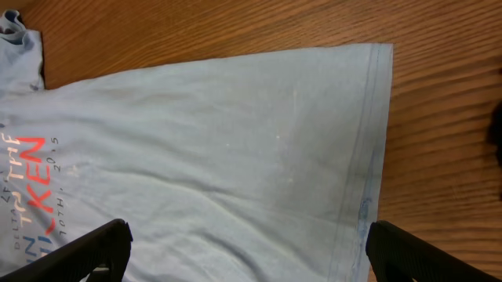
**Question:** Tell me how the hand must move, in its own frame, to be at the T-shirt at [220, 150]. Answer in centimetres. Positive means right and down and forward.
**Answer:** (-3.2, 5.4, 17.6)

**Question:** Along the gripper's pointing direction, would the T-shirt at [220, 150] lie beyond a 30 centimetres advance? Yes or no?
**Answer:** no

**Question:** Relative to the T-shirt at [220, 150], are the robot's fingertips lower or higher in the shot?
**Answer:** lower

